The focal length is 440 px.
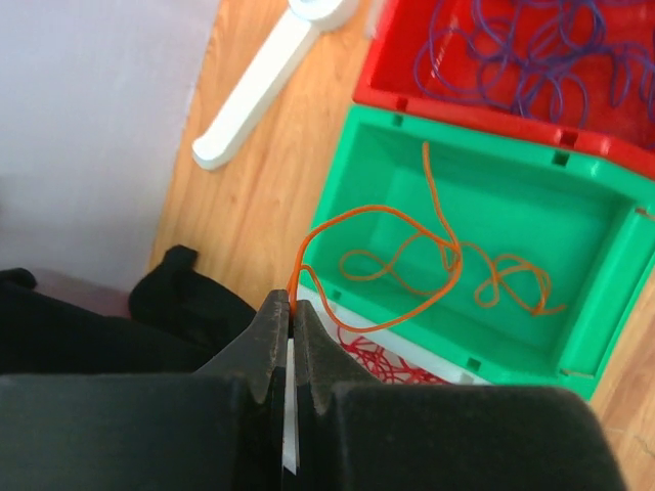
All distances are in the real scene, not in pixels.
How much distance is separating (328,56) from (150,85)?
0.576ft

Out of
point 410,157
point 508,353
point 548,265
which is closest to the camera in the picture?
point 508,353

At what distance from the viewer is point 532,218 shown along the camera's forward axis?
29.6 centimetres

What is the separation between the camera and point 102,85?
37.8 cm

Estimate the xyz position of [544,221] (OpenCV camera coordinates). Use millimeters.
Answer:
(138, -15, 292)

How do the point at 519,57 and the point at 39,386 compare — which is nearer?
the point at 39,386

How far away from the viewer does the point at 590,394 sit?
0.25 m

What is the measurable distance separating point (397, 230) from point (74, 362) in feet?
0.89

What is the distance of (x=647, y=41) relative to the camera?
267mm

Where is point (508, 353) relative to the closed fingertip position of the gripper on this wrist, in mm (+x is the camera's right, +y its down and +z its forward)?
(114, 42, 110)

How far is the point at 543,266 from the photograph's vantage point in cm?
29.2

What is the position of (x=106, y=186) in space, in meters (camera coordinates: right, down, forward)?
(-0.217, -0.058, 0.417)

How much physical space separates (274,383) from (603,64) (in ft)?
0.97

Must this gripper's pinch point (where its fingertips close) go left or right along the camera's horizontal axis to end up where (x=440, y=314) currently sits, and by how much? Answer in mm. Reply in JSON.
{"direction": "right", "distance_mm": 85}

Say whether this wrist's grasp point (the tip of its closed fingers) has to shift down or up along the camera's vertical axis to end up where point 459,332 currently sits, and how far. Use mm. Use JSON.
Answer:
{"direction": "down", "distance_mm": 32}

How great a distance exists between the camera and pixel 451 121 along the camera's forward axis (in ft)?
0.81

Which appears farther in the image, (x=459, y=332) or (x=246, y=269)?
(x=246, y=269)

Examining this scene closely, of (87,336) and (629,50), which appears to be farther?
(87,336)

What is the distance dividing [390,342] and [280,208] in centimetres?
18.4

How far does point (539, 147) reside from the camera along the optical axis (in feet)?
0.74

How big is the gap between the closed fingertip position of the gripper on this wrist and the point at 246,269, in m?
0.28

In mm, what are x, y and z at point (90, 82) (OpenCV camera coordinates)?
(-207, -142, 369)

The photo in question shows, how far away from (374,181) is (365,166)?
0.02m

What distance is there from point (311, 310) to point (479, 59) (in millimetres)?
258

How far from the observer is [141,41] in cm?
39.3

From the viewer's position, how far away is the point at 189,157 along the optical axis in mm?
460

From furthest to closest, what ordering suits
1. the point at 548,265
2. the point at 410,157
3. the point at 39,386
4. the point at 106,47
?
1. the point at 106,47
2. the point at 410,157
3. the point at 548,265
4. the point at 39,386
